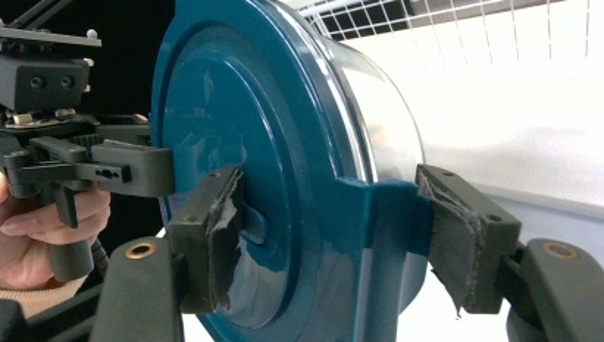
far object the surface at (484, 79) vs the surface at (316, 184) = the surface at (484, 79)
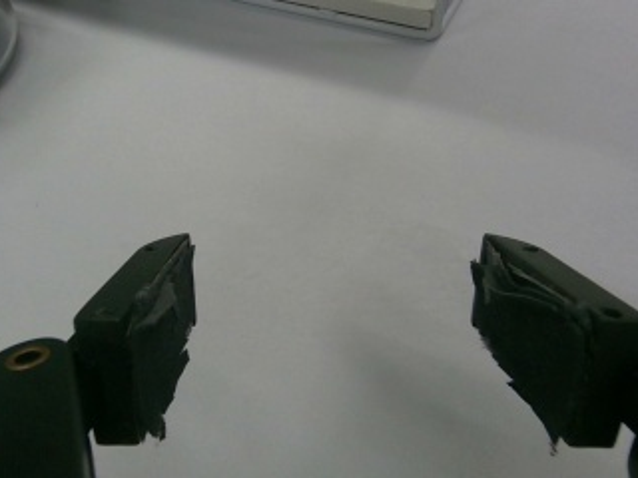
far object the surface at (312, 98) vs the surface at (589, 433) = the surface at (312, 98)
